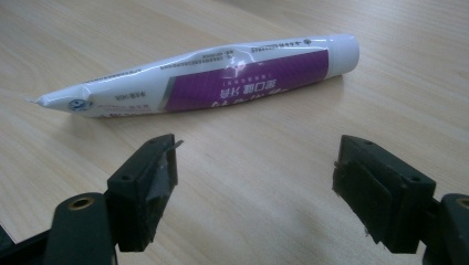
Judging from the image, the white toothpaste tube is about 19 cm long.
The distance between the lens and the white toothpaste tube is 15 cm.
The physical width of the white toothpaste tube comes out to 3 cm.
